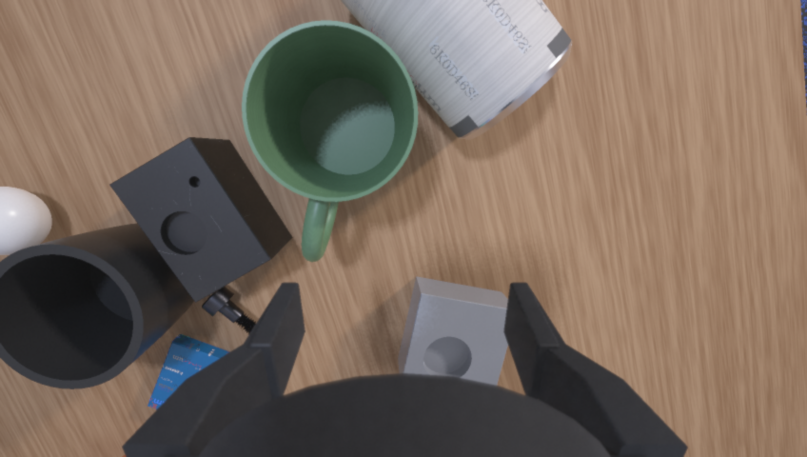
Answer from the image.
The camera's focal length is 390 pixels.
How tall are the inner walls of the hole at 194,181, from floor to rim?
0.7 centimetres
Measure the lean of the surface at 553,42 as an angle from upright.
61°
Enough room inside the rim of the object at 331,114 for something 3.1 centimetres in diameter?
Yes
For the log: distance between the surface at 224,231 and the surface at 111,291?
11.7 centimetres
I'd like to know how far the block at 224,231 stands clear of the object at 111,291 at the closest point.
1.2 centimetres
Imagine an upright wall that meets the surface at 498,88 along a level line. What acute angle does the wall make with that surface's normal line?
25°
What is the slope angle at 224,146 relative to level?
90°
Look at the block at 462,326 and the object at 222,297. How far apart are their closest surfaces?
9.4 centimetres
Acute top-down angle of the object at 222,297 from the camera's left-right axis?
44°
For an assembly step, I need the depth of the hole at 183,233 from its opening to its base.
0.6 centimetres
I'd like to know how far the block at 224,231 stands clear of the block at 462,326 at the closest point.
8.7 centimetres
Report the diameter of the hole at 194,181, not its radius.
0.6 centimetres
